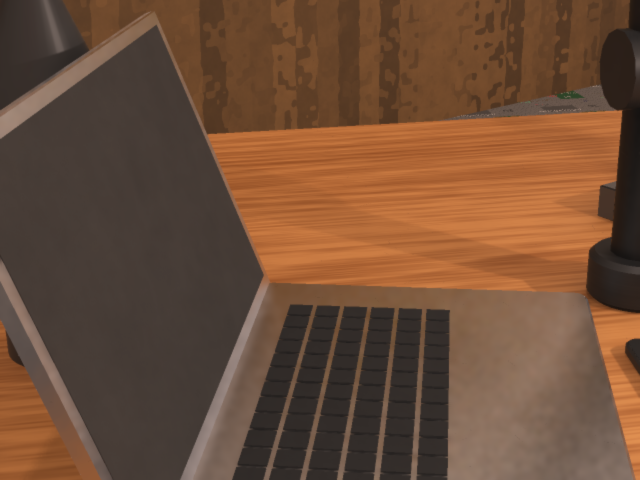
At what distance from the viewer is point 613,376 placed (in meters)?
0.711

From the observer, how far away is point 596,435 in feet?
2.042

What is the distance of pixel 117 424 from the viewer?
0.523 m

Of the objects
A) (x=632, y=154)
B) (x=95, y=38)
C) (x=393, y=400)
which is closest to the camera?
(x=393, y=400)

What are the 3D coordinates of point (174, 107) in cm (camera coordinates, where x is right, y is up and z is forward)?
(-9.6, 8.7, 74.3)

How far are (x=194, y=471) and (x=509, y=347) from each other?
0.236 meters

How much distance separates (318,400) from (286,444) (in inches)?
2.10

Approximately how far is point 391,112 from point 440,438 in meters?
2.951

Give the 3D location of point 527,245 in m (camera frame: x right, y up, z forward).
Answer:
(0.170, -0.005, 0.924)

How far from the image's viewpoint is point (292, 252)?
91.6cm

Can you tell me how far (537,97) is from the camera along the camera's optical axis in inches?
154.16

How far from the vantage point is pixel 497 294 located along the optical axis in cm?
80.3

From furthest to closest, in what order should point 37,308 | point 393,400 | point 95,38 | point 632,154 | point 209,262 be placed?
point 95,38 > point 632,154 > point 209,262 > point 393,400 > point 37,308

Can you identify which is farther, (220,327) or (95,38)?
(95,38)

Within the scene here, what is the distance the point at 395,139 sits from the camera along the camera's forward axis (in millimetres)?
1223

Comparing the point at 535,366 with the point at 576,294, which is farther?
the point at 576,294

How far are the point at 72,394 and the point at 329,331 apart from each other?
0.281 m

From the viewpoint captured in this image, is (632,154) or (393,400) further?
(632,154)

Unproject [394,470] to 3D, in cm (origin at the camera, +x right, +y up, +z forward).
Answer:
(3.9, -12.1, 59.0)

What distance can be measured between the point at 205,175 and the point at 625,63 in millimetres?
290

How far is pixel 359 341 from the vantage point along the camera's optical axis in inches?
28.88

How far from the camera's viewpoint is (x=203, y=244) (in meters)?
0.714

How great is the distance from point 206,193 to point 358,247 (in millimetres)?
207
